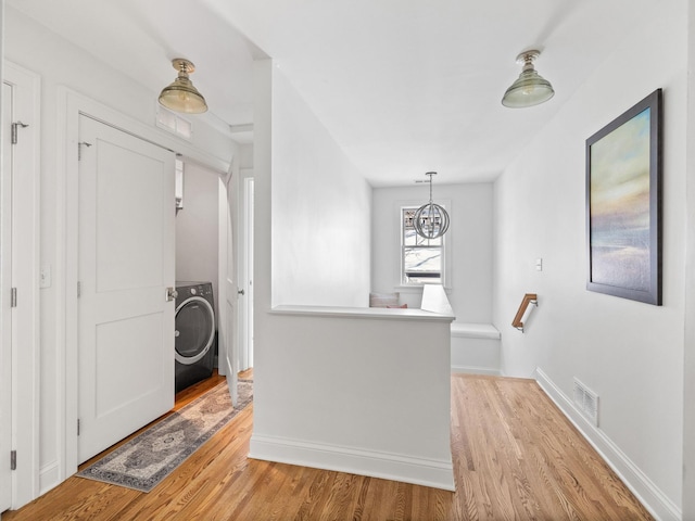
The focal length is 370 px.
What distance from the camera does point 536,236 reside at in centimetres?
336

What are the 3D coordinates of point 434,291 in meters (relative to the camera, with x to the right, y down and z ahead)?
(1.10, 0.39, 4.64)

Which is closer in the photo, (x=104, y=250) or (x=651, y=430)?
(x=651, y=430)

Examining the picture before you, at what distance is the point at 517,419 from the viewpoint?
2.62 meters

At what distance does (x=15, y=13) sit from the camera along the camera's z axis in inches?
69.3

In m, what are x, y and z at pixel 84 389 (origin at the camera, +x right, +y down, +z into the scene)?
(-1.52, 0.74, 2.13)

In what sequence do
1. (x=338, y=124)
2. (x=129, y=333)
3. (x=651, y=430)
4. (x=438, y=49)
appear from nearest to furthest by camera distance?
(x=651, y=430)
(x=438, y=49)
(x=129, y=333)
(x=338, y=124)

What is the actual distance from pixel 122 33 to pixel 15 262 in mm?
1292

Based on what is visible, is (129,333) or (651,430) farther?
(129,333)

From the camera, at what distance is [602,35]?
194cm

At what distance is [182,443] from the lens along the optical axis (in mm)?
2334

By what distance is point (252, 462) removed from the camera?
2131mm

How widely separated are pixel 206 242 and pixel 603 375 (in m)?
3.70

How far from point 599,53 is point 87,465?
3.76 m

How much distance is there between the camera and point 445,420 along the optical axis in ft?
6.39

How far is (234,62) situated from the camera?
7.32ft

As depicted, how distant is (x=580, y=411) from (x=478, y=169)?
3.20 metres

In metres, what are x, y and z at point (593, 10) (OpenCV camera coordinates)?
(1.18, -1.20, 1.77)

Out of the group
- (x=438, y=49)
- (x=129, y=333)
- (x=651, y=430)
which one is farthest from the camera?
(x=129, y=333)

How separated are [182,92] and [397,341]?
184cm

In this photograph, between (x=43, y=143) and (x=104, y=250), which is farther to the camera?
(x=104, y=250)

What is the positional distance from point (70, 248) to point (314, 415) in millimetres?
1648

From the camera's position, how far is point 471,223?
5.64m
